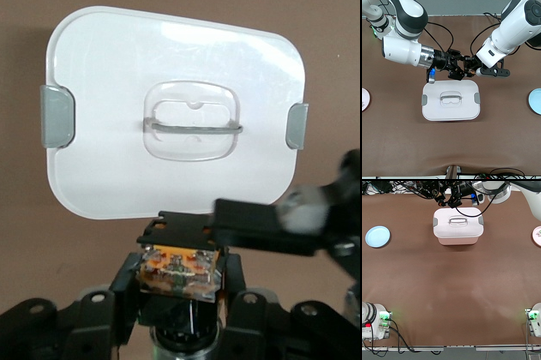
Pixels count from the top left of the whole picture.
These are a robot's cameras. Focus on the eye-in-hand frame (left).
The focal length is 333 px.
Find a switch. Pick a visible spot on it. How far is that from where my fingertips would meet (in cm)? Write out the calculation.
Where the fingertips would meet: at (182, 283), depth ~ 16.4 cm
Switch: at (182, 267), depth ~ 12.6 cm
Forward = object depth - fingertip depth = 12.6 - 16.4 = -3.8 cm
Right of the fingertips ~ 0.2 cm
Down from the fingertips ~ -2.0 cm
Straight-line distance = sqrt(forward**2 + right**2 + down**2) = sqrt((-3.8)**2 + 0.2**2 + (-2.0)**2) = 4.3 cm
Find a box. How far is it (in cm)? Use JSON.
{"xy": [98, 147], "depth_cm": 36.6}
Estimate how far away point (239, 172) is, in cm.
44.0
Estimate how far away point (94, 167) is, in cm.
36.9
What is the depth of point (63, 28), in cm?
33.5
